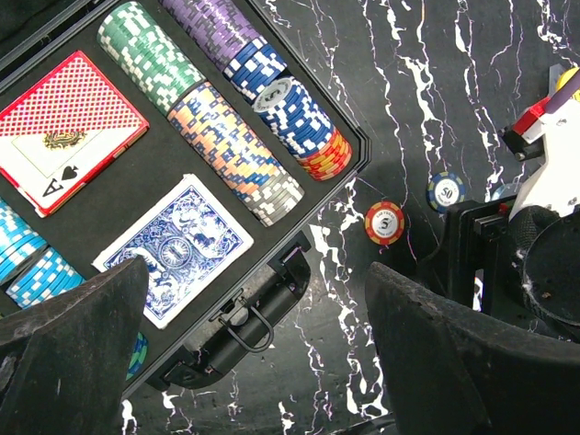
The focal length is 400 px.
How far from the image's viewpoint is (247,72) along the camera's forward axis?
0.272 metres

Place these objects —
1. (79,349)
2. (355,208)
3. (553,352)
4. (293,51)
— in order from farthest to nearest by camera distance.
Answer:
(355,208), (293,51), (79,349), (553,352)

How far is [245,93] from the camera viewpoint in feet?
0.920

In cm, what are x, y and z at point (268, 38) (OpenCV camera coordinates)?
(-1.6, -13.0, 28.9)

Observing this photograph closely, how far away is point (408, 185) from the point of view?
38.5 centimetres

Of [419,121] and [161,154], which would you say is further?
[419,121]

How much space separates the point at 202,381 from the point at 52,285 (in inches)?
5.42

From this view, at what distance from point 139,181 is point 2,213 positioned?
0.281 feet

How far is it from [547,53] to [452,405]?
46.6 centimetres

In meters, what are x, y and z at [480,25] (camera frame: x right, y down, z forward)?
(0.187, -0.189, 0.405)

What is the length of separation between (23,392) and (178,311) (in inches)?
8.07

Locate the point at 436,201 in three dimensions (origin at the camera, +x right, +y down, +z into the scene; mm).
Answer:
(139, -15, 391)

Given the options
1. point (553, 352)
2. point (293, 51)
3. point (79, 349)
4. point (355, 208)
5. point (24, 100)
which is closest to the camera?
point (553, 352)

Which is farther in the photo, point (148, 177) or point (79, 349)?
point (148, 177)

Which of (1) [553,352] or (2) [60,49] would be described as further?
(2) [60,49]

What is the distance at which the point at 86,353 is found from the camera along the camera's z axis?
0.095 metres

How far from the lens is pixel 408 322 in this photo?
0.352 ft

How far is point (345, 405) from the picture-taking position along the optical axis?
0.371 meters

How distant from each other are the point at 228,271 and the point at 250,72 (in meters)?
0.140

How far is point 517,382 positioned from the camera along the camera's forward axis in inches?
2.49

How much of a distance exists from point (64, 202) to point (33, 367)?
20.5 cm

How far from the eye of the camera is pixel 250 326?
31.7cm

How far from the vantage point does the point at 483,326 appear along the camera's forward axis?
0.286ft
